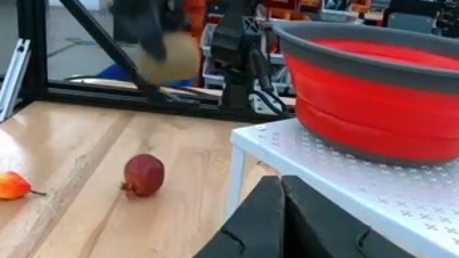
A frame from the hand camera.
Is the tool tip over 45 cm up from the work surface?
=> no
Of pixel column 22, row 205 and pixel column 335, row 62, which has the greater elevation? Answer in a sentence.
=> The one that's higher is pixel column 335, row 62.
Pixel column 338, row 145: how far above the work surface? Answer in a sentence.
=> Pixel column 338, row 145 is 15 cm above the work surface.
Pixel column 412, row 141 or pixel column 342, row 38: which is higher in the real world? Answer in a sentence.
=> The one that's higher is pixel column 342, row 38.
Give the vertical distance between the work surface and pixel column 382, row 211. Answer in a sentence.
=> Measured up from the work surface, pixel column 382, row 211 is at 14 cm.
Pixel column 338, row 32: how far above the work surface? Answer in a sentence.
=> Relative to the work surface, the height of pixel column 338, row 32 is 21 cm.
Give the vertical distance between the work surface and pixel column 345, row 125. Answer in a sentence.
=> Pixel column 345, row 125 is 17 cm above the work surface.
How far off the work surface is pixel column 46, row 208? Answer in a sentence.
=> Pixel column 46, row 208 is 0 cm above the work surface.
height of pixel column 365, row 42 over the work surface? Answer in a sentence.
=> Relative to the work surface, the height of pixel column 365, row 42 is 21 cm.
